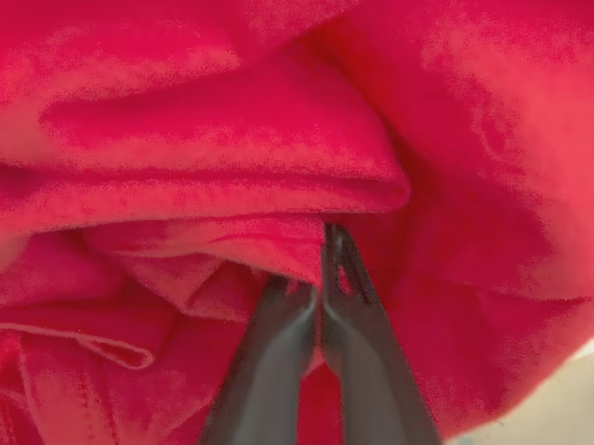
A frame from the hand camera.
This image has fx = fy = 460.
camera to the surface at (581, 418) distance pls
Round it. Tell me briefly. 14 centimetres or so.
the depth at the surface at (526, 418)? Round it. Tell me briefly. 15 centimetres.
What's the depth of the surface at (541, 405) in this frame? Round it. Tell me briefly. Roughly 15 centimetres.
